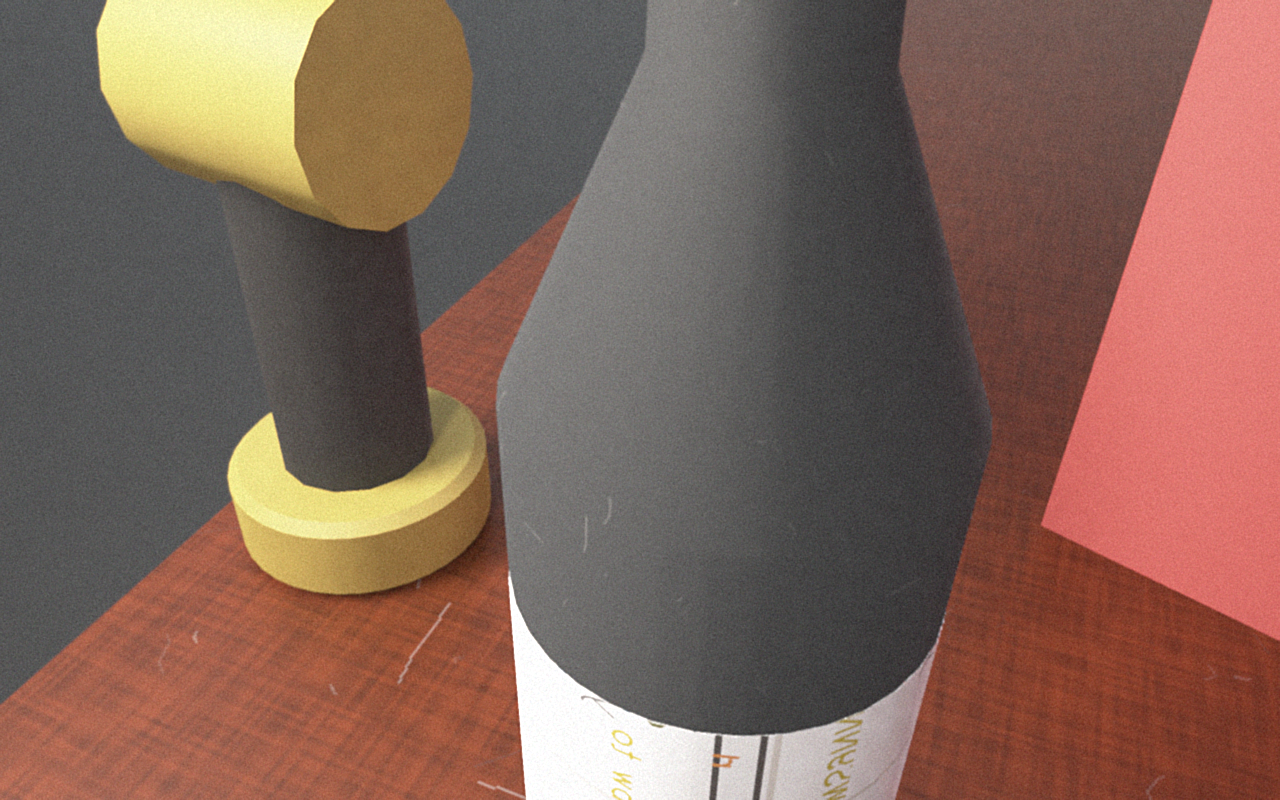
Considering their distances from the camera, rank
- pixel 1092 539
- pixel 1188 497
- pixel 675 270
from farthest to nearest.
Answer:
pixel 1092 539, pixel 1188 497, pixel 675 270

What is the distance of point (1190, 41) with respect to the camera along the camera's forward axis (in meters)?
0.98

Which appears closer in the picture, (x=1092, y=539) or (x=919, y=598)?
(x=919, y=598)

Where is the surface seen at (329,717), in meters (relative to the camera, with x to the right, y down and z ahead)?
(-0.100, 0.103, 0.329)

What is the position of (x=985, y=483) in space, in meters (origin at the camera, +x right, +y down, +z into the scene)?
(0.146, 0.035, 0.431)

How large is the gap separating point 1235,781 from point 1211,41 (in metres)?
0.22

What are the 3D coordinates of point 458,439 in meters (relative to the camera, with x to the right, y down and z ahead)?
(-0.070, 0.015, 0.393)

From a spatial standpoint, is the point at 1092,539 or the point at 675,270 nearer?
the point at 675,270

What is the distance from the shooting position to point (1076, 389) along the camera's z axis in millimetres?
490

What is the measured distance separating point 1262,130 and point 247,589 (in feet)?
1.20

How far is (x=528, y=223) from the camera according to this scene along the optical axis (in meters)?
2.51

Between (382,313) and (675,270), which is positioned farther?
(382,313)

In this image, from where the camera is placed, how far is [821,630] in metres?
0.14

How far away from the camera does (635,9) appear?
414.4 cm

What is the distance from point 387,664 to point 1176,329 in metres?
0.29

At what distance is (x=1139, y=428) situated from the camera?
364mm

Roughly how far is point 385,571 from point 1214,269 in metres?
0.30

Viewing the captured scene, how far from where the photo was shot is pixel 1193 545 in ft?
1.21

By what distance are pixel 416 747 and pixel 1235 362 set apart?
29.1 cm

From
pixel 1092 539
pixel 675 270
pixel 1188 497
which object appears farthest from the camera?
pixel 1092 539

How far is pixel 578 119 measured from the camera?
122.28 inches

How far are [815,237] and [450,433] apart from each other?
0.29 m

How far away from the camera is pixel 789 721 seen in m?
0.15
